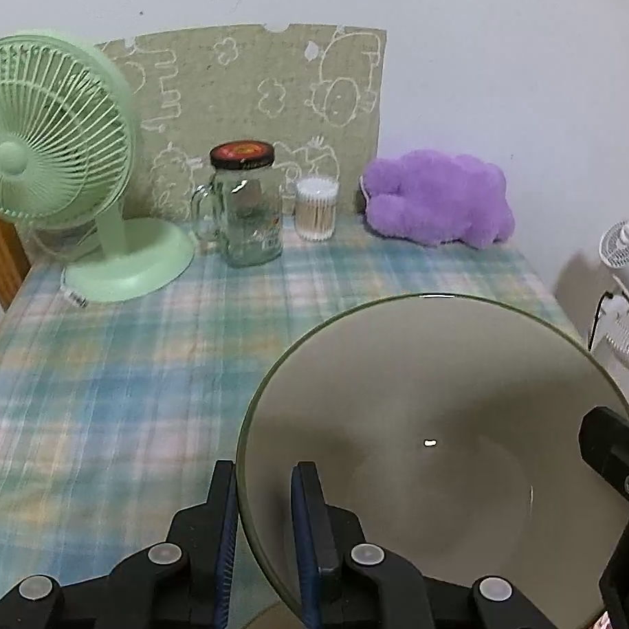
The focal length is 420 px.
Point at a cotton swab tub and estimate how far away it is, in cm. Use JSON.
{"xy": [317, 210], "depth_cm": 50.6}
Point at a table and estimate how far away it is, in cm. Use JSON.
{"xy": [121, 378], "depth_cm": 39.2}
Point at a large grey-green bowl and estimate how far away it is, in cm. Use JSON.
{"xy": [430, 454], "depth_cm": 15.5}
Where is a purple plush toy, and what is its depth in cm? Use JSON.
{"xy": [437, 199], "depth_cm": 49.0}
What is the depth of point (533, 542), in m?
0.117
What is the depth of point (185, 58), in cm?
42.2
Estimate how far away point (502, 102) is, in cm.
45.3
